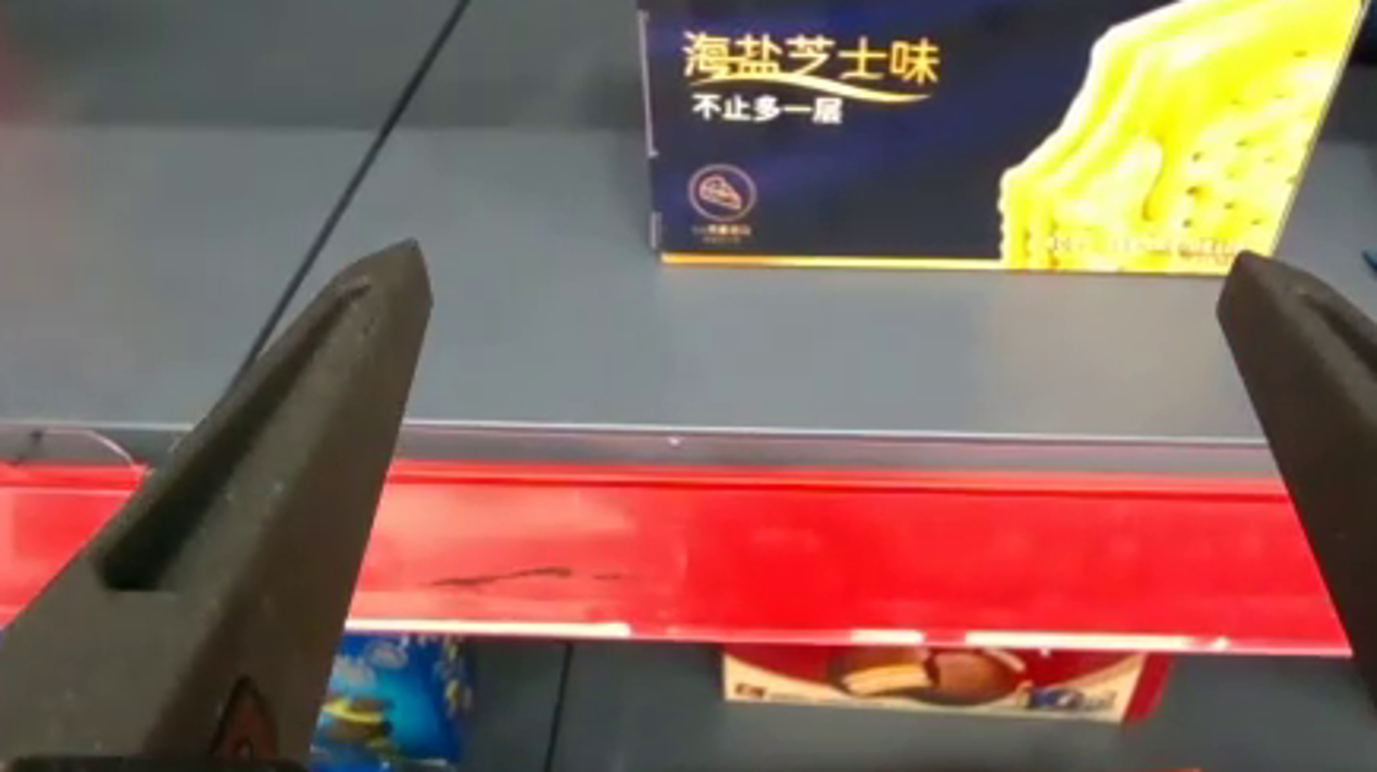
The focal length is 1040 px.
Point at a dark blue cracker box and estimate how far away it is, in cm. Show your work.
Position in the image: (1005, 23)
Edges: (643, 38), (1346, 52)
Size in the image = sqrt((1346 - 643)^2 + (52 - 38)^2) = 703 px
Real size: about 16.2 cm
Distance = focal length * real size / size in the image = 1040 * 16.2 / 703 = 24.0 cm
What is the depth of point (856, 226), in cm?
27.4
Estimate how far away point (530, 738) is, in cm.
61.9
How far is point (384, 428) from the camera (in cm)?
11.0
